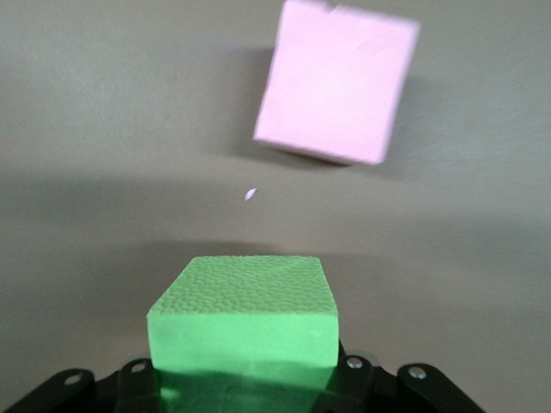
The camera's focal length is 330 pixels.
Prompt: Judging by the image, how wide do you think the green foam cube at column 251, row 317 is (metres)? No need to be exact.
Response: 0.06 metres

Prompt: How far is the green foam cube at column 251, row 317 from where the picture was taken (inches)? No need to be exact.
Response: 4 inches

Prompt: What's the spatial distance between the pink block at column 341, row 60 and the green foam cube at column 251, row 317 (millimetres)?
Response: 115 millimetres

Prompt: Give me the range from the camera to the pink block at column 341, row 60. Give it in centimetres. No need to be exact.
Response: 15 centimetres

